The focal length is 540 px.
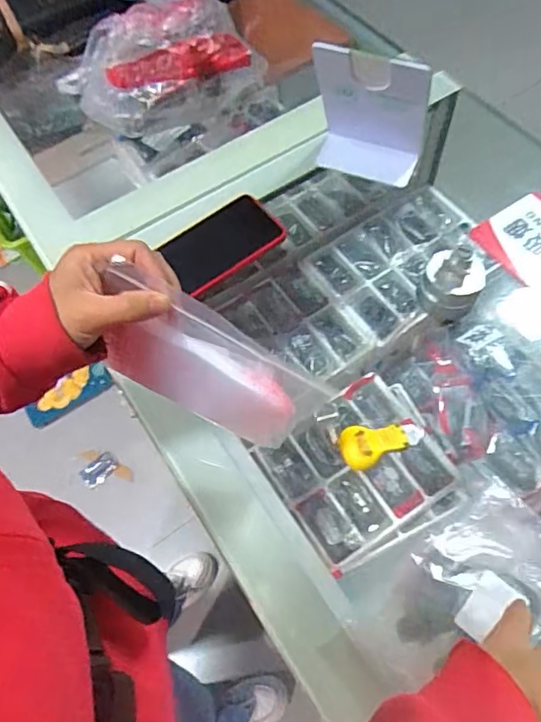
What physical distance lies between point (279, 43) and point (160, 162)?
1.724 feet

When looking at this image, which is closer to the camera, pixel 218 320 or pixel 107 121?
pixel 218 320

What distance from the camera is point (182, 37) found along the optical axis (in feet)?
1.913

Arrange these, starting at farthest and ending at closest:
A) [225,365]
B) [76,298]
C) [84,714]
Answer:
1. [225,365]
2. [76,298]
3. [84,714]

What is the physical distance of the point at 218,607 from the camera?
1185mm

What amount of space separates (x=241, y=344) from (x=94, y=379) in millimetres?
1148

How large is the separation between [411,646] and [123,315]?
0.305 metres

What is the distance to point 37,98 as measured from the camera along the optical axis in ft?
3.148

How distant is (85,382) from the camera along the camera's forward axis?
141.1 cm

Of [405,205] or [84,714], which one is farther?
[405,205]

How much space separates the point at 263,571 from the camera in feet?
1.401

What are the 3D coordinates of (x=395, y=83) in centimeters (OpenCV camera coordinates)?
(11.5, -25.5, 49.8)

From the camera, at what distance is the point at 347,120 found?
60.3 centimetres

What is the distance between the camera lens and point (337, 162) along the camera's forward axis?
0.596 metres

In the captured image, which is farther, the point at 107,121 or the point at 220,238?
the point at 220,238

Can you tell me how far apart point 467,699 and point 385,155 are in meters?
0.523

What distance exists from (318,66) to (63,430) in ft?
3.610

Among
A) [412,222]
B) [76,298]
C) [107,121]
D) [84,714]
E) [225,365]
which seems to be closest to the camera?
[84,714]

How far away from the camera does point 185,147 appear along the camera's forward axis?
31.53 inches

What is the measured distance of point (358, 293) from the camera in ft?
2.372

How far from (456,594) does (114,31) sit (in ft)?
2.115

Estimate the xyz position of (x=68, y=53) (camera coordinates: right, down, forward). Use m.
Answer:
(-0.254, -0.386, 0.685)

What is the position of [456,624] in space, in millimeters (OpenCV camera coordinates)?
(131, 186, 379)
